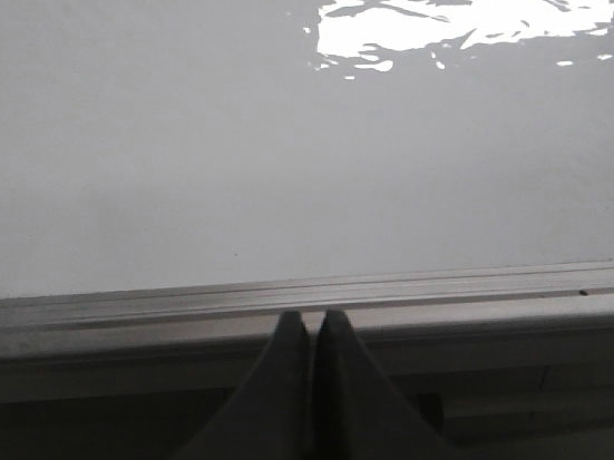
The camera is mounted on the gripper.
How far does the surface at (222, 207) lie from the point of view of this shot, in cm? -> Looks like 18.6 cm.
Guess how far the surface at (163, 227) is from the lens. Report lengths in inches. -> Somewhere near 7.3 in.
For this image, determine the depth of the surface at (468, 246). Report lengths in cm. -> Close to 18.5 cm.
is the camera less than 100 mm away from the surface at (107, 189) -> no
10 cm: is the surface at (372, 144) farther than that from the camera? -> yes
